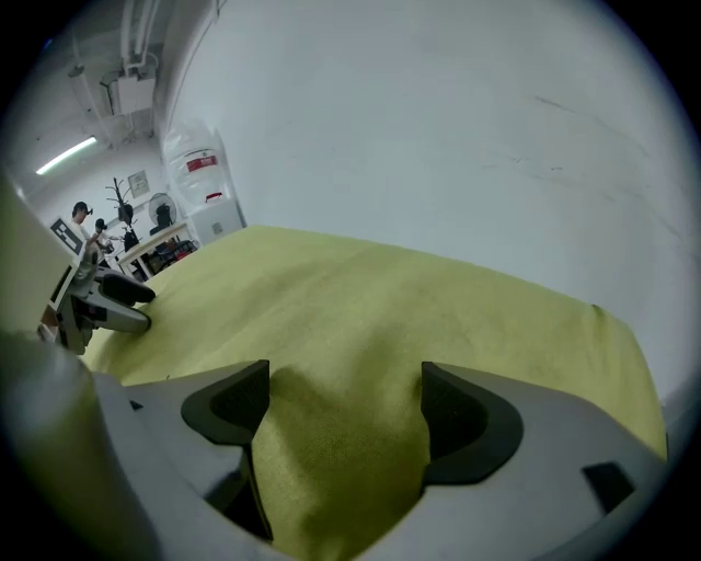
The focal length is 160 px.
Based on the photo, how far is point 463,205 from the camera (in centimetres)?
30.2

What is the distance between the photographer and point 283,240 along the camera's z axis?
12.17 inches

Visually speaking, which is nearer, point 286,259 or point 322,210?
point 286,259

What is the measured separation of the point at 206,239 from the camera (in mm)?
741

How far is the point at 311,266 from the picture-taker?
0.22 m

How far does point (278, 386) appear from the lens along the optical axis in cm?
9.7

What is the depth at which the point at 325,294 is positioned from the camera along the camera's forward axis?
172 mm

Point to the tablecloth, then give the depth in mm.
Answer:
(382, 296), 162 mm

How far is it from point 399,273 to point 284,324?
13.6 centimetres

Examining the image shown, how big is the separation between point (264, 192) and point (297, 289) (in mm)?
697

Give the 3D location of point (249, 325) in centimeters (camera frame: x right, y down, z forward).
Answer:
(-9.7, 4.4, 14.2)

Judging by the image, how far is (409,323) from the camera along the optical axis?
0.13 meters

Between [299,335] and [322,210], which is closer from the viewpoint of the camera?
[299,335]

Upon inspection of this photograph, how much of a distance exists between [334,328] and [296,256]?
0.488ft

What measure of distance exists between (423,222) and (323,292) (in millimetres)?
327

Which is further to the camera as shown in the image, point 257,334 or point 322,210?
point 322,210

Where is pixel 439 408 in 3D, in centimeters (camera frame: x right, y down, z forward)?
(5.2, 7.4, 7.5)

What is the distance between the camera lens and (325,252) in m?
0.25
